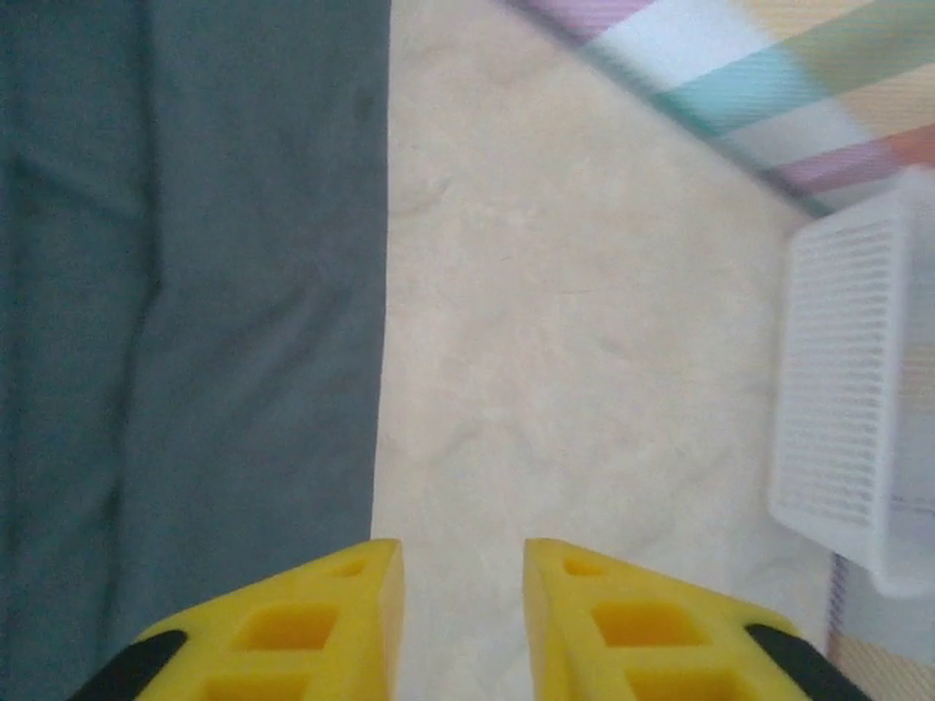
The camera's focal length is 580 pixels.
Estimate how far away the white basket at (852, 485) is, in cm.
47.8
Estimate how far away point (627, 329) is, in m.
0.412
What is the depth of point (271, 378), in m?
0.264
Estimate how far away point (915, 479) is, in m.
0.603
